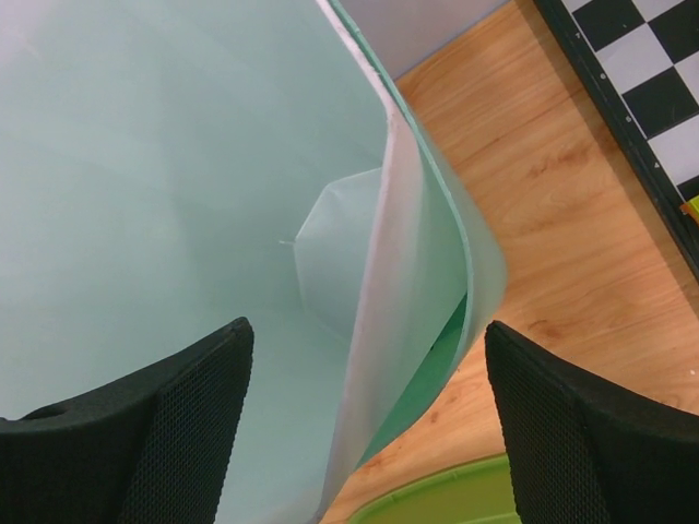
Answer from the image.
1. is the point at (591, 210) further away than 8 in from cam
yes
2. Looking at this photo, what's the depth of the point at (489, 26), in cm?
about 37.1 cm
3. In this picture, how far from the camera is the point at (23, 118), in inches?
about 8.0 in
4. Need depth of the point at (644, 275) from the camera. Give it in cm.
about 32.1 cm
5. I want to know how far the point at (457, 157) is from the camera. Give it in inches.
about 14.9 in
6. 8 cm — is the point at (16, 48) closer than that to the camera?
no
